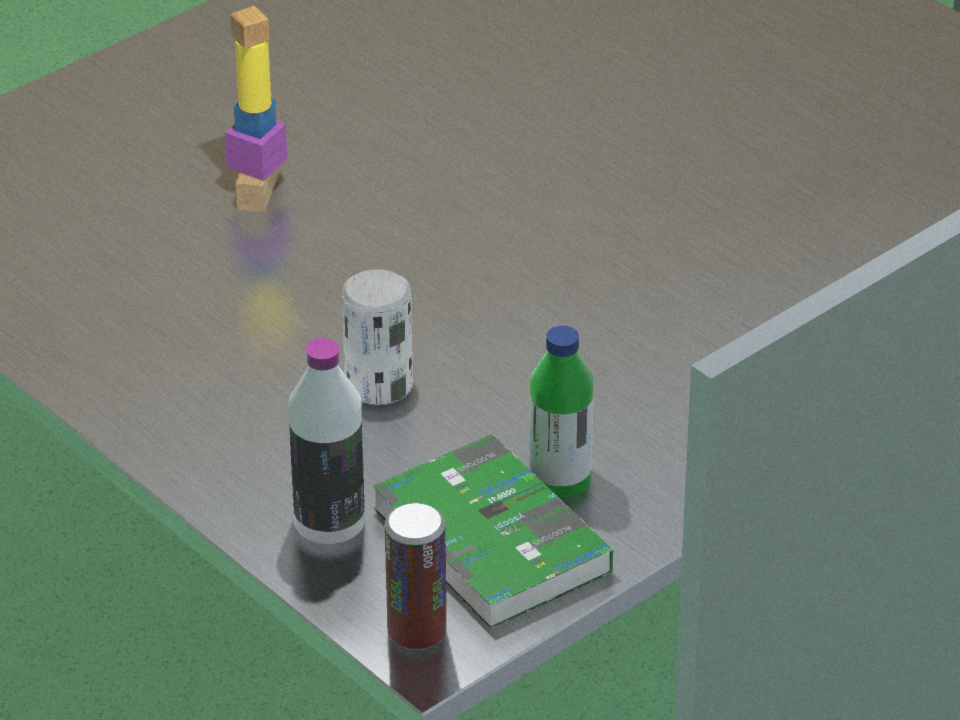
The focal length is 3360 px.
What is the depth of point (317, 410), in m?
3.009
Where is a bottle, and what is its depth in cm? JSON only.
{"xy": [326, 449], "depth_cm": 303.0}
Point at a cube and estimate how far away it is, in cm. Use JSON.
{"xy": [256, 151], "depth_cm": 346.9}
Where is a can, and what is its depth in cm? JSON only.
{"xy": [378, 336], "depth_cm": 319.8}
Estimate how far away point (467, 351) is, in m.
3.322
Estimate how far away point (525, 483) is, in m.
3.124
